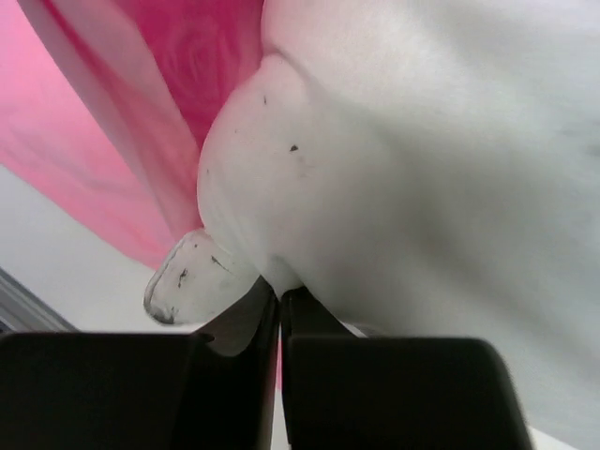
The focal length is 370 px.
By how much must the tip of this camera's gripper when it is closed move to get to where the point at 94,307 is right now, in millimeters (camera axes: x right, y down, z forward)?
(-177, 51, 171)

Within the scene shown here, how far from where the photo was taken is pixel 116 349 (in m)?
0.032

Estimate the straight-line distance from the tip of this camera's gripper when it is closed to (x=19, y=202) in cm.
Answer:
30.1

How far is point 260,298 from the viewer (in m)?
0.104

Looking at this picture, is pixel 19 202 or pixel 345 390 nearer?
pixel 345 390

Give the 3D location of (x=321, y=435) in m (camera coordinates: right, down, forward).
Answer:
(0.002, 0.016, 0.028)

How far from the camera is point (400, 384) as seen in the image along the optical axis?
30mm

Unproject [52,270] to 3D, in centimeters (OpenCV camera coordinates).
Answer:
(-22.4, 3.4, 32.4)

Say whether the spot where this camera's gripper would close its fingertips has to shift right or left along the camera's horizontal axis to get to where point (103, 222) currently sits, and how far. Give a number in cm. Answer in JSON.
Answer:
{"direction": "left", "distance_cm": 15.6}

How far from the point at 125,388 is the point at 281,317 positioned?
2.40 inches

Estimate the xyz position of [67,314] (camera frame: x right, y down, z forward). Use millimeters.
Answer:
(-215, 75, 330)

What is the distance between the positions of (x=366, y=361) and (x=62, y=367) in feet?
0.087

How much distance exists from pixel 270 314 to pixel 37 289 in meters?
0.340

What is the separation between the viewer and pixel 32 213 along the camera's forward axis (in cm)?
31.8

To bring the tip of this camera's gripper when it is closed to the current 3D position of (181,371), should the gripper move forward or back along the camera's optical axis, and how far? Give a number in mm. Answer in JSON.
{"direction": "back", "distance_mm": 117}

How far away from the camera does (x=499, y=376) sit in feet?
0.103

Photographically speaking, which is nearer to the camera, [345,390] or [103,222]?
[345,390]

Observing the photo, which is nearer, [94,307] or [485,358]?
[485,358]

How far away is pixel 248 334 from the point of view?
0.078 metres

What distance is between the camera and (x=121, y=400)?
0.029 m

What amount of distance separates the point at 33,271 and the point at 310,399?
1.276 ft

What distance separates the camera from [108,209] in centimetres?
28.8

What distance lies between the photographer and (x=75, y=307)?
12.82 inches

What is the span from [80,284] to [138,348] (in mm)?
341
